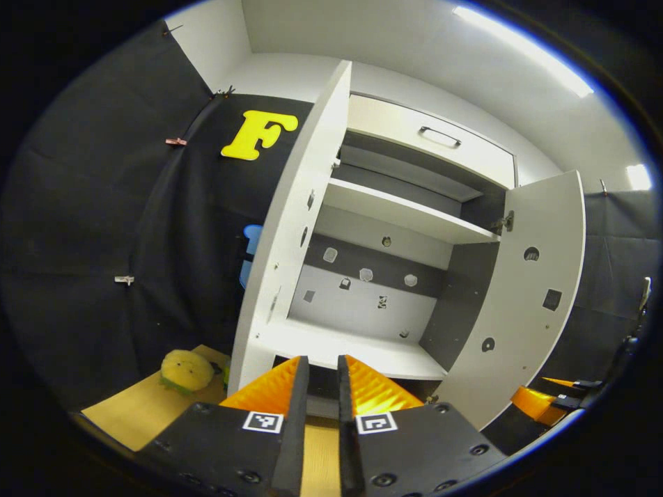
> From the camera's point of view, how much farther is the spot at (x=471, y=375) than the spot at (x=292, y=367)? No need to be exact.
Approximately 25 centimetres.
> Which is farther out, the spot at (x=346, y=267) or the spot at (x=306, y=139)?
The more distant is the spot at (x=346, y=267).
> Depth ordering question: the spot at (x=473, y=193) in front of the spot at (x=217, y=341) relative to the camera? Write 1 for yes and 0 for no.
1
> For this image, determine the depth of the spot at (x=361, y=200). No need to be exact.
The camera is 52 centimetres from the spot at (x=361, y=200).
